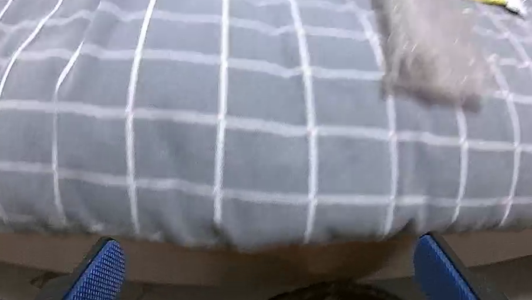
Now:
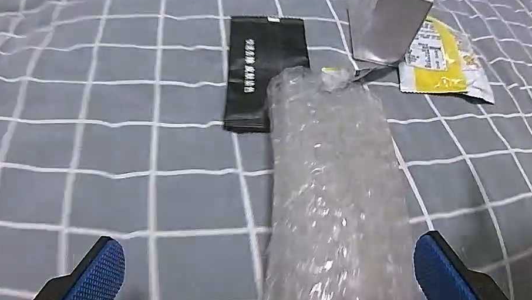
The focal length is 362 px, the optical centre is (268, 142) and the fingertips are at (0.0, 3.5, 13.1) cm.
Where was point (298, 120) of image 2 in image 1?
out of view
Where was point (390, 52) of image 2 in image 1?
out of view
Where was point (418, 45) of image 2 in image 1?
out of view
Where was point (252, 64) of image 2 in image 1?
out of view
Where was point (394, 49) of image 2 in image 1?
out of view
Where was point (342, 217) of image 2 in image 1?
[437, 34]
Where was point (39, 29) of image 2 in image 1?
out of view
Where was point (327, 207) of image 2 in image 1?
[427, 26]
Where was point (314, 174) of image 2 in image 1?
[415, 8]
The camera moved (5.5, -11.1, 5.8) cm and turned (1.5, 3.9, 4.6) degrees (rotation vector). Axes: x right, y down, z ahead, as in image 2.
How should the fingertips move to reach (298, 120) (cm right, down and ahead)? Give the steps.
Match in image 1: out of view, so can't triangulate
Depth ≈ 19.5 cm
Right of the camera = (x - centre x) * depth / focal length = (298 - 268) * 19.5 / 362 = 1.6 cm
Down from the camera = (y - centre y) * depth / focal length = (120 - 142) * 19.5 / 362 = -1.2 cm
From the fingertips = (right, down, depth) - fingertips = (1.6, -1.2, 19.5) - (0.0, 3.5, 13.1) = (1.6, -4.7, 6.4) cm
Would closing now pinch that exact spot? no
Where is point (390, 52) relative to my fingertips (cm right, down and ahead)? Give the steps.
Match in image 1: out of view, so can't triangulate
Depth ≈ 26.4 cm
Right of the camera ≈ 9.6 cm
Down from the camera ≈ -7.0 cm
From the fingertips = (right, down, depth) - fingertips = (9.6, -7.0, 26.4) - (0.0, 3.5, 13.1) = (9.6, -10.5, 13.3) cm
Would closing now pinch that exact spot? no
